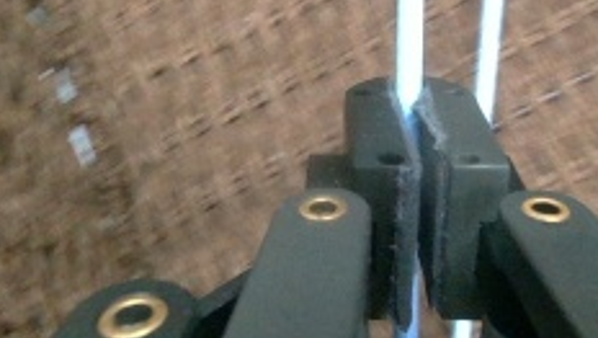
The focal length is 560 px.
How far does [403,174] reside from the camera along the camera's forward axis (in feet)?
0.29

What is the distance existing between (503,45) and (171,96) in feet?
0.38

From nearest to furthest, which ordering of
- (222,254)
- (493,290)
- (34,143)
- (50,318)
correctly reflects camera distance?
(493,290), (50,318), (34,143), (222,254)

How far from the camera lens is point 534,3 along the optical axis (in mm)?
189

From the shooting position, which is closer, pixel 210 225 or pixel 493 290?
pixel 493 290

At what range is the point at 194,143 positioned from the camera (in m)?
0.19

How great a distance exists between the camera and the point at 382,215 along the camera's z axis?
89mm

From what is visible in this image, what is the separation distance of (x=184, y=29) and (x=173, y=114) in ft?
0.10

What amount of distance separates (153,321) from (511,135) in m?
0.15

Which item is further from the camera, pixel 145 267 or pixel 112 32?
pixel 112 32

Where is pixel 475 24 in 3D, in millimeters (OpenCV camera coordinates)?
(62, -51, 190)

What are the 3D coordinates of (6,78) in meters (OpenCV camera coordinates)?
(-0.078, -0.024, 0.161)

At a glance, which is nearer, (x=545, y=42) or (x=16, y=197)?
(x=16, y=197)

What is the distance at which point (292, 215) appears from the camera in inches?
3.08

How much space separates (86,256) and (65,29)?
0.10m

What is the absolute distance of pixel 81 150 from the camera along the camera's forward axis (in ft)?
0.63

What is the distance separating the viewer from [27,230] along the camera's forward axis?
5.20 inches

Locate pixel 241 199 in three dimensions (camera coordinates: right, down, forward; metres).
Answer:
(-0.018, 0.010, 0.186)

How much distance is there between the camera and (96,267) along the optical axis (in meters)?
0.16

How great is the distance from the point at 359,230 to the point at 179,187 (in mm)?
125

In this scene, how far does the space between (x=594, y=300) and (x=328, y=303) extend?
1.16 inches

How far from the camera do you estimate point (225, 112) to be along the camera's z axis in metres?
0.20

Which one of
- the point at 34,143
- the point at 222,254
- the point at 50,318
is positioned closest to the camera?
the point at 50,318
